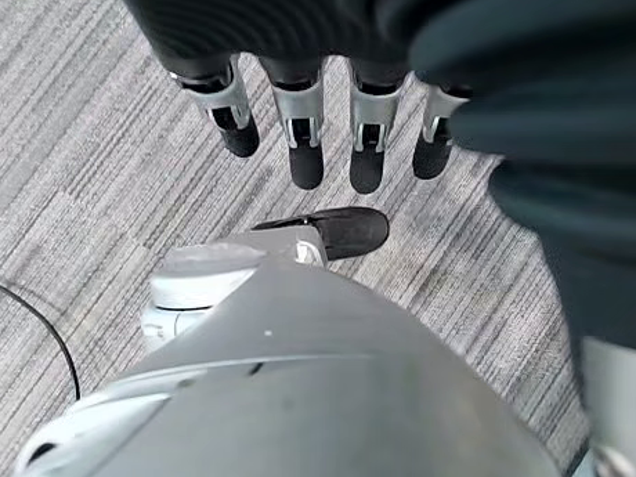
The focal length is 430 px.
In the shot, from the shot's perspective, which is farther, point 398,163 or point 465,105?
point 398,163

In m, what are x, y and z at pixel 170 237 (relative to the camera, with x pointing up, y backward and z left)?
(0.001, -0.503, 0.167)

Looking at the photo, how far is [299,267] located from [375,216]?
270mm

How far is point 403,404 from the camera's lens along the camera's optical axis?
0.311ft

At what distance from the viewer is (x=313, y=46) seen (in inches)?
3.27

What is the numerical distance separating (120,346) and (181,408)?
454 mm

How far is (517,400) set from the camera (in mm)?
474

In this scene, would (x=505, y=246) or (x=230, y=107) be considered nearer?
(x=230, y=107)

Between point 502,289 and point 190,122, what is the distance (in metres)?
0.405

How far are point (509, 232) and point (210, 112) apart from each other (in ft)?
1.393

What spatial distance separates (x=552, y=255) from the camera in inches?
2.51

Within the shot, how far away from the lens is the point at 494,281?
481 mm

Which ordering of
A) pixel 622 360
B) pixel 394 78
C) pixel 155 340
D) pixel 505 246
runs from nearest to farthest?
pixel 622 360 < pixel 394 78 < pixel 155 340 < pixel 505 246

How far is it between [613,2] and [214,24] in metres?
0.065

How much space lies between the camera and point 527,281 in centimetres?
48.1

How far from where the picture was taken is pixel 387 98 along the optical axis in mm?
119

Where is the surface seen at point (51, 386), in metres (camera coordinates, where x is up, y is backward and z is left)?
(-0.167, -0.502, 0.298)

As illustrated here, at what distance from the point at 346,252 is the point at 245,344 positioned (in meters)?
0.345

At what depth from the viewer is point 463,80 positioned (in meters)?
0.060

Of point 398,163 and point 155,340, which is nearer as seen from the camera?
point 155,340

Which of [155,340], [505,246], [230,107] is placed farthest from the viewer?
[505,246]

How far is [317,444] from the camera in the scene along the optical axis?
8.2cm

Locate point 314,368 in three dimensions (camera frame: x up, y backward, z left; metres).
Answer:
(-0.033, -0.107, 0.001)
